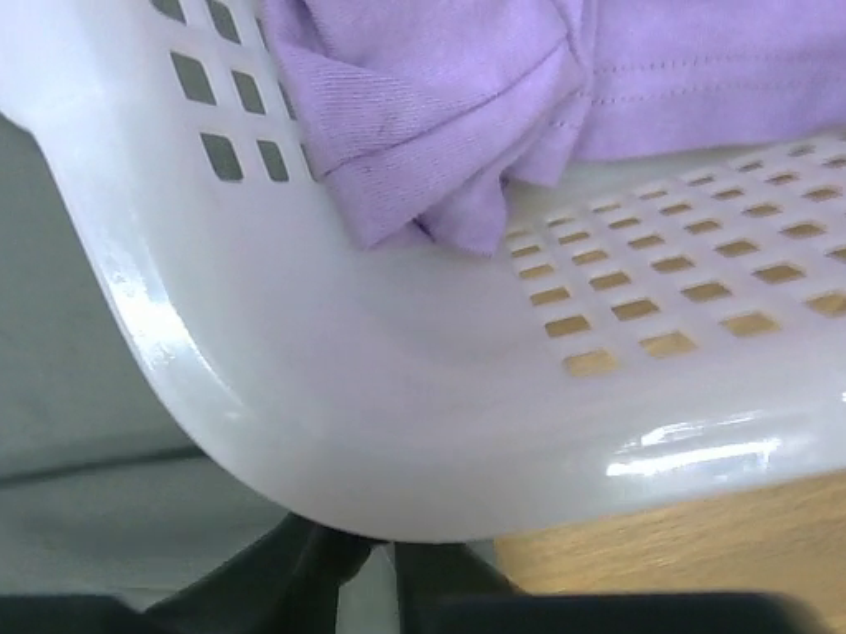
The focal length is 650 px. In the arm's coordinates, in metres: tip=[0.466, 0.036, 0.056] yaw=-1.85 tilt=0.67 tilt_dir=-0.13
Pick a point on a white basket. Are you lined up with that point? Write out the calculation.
White basket: at (693, 334)
Spot straight below the gripper: (385, 438)
Gap right in the image ~ 0.052 m
Gap up in the image ~ 0.041 m
Image right, in the arm's axes = (cos(yaw), sin(yaw)) = (cos(-1.85), sin(-1.85)) = (-0.276, -0.961)
Image up, in the arm's axes = (-sin(yaw), cos(yaw)) = (0.961, -0.276)
Move = gap right * image right + gap up * image up = 0.052 * (-0.276, -0.961) + 0.041 * (0.961, -0.276) = (0.025, -0.061) m
Target = tip + move = (0.466, 0.036) + (0.025, -0.061) = (0.491, -0.025) m
Length of the move = sqrt(0.025**2 + (-0.061)**2) = 0.066 m
Lined up (within 0.02 m)? 0.066 >= 0.02, so no
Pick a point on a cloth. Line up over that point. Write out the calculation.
Cloth: at (428, 103)
Spot straight below the gripper: (385, 438)
Gap right in the image ~ 0.015 m
Gap up in the image ~ 0.078 m
Image right, in the arm's axes = (cos(yaw), sin(yaw)) = (cos(-1.85), sin(-1.85)) = (-0.276, -0.961)
Image up, in the arm's axes = (-sin(yaw), cos(yaw)) = (0.961, -0.276)
Move = gap right * image right + gap up * image up = 0.015 * (-0.276, -0.961) + 0.078 * (0.961, -0.276) = (0.071, -0.036) m
Target = tip + move = (0.466, 0.036) + (0.071, -0.036) = (0.537, 0.000) m
Length of the move = sqrt(0.071**2 + (-0.036)**2) = 0.080 m
Lined up already (within 0.02 m)? 0.080 >= 0.02, so no
